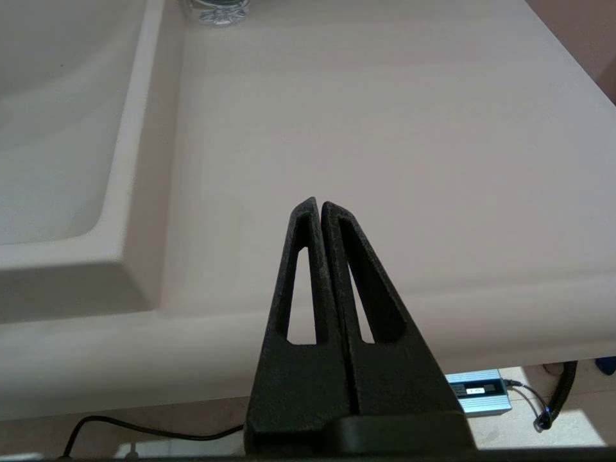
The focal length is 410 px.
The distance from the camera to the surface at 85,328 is 8.6 inches.
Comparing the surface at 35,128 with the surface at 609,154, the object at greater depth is the surface at 35,128.
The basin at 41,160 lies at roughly 14.2 inches from the camera.
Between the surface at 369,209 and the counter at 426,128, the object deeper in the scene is the counter at 426,128.
